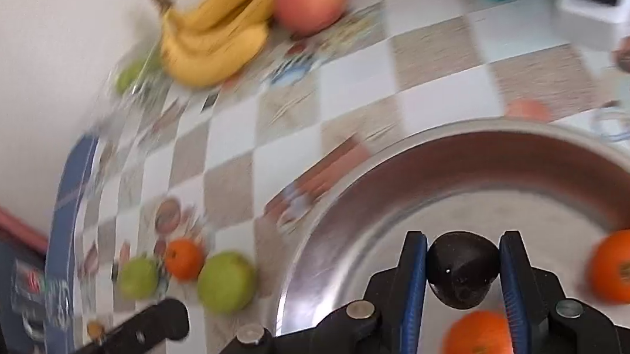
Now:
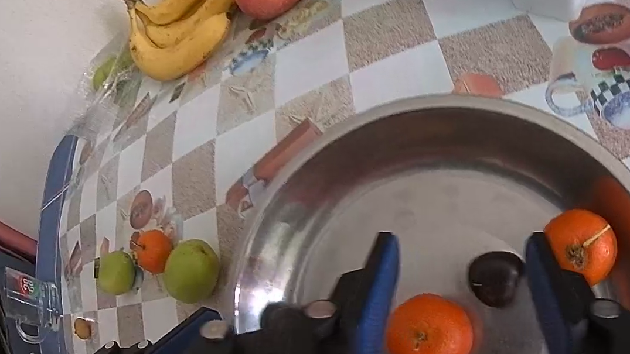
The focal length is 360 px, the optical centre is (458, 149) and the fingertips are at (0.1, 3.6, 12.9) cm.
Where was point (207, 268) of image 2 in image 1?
[246, 280]
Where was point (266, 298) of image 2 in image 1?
[311, 312]
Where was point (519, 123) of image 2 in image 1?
[569, 148]
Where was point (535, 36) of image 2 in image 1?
[580, 64]
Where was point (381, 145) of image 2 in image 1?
[433, 166]
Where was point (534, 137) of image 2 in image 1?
[583, 162]
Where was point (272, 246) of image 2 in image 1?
[319, 262]
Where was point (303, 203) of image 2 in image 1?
[352, 221]
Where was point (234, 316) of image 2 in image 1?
[276, 326]
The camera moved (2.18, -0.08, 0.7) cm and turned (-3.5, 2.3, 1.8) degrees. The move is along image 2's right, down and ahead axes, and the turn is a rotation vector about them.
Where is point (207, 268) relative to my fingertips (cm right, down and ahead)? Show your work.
Same point in image 1: (246, 280)
Lens distortion: too large to triangulate
Estimated depth ≈ 18.6 cm
Right of the camera ≈ -16.6 cm
Down from the camera ≈ 7.8 cm
Offset = (right, down, depth) − fingertips = (-16.6, 7.8, 18.6) − (0.1, 3.6, 12.9) = (-16.7, 4.2, 5.7) cm
Would the fingertips close on that exact spot? no
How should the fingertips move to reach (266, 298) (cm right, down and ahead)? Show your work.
Same point in image 1: (311, 312)
Lens distortion: too large to triangulate
Estimated depth ≈ 17.5 cm
Right of the camera ≈ -11.2 cm
Down from the camera ≈ 8.7 cm
Offset = (right, down, depth) − fingertips = (-11.2, 8.7, 17.5) − (0.1, 3.6, 12.9) = (-11.3, 5.1, 4.6) cm
Would the fingertips close on that exact spot? no
